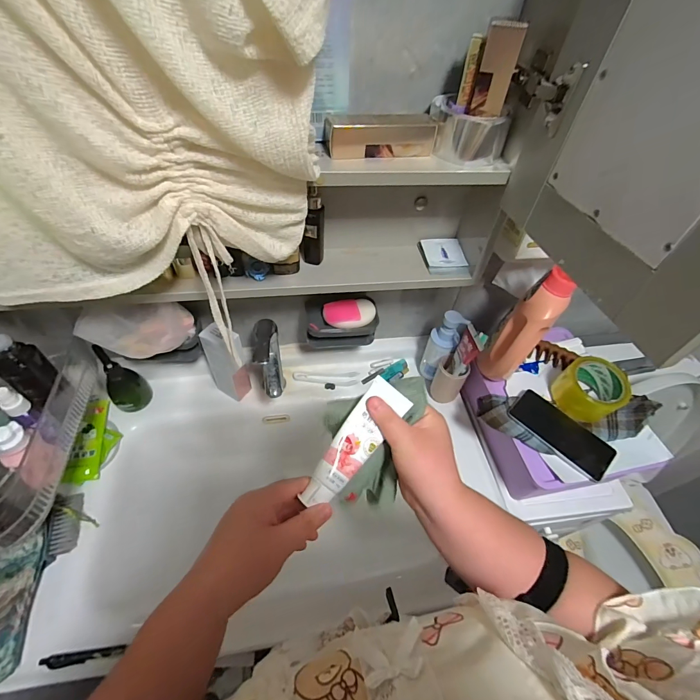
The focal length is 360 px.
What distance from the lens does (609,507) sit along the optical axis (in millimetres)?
684

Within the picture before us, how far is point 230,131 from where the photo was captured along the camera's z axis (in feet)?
0.96

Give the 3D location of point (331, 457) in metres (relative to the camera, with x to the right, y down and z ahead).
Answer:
(-0.017, 0.096, 0.321)

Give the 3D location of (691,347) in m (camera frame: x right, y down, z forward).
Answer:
(0.261, -0.002, 0.274)

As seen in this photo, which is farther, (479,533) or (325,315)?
(325,315)

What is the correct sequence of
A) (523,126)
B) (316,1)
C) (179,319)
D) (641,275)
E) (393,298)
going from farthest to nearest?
(393,298), (179,319), (523,126), (641,275), (316,1)

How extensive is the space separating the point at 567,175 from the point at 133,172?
16.14 inches

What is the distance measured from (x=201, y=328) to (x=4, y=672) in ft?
1.65

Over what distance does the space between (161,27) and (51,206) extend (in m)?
0.17

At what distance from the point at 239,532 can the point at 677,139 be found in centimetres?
44.6

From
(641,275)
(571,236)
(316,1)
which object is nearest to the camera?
(316,1)

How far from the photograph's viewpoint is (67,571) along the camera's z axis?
53.7 cm

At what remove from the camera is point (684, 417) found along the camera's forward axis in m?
0.91

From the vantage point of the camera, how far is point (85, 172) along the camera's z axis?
0.33m

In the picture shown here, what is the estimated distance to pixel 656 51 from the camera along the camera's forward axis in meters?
0.27

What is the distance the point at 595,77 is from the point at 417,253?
0.29 metres

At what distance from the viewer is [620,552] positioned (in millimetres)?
1080

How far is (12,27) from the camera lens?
0.822 ft

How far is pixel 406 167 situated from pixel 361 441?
336 mm

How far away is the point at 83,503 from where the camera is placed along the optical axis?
1.951ft

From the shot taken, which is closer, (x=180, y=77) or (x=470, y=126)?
(x=180, y=77)

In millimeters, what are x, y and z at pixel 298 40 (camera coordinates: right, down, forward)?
(-35, -212, 245)

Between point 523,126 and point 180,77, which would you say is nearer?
point 180,77
